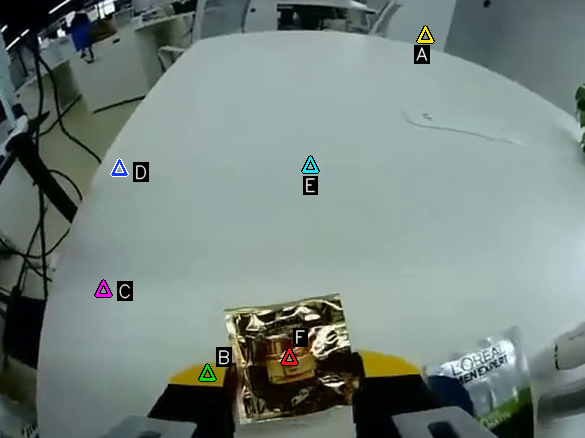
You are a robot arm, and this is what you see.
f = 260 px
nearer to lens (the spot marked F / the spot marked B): the spot marked B
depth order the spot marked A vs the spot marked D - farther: the spot marked A
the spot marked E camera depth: 27.2 centimeters
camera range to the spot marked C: 18.7 centimeters
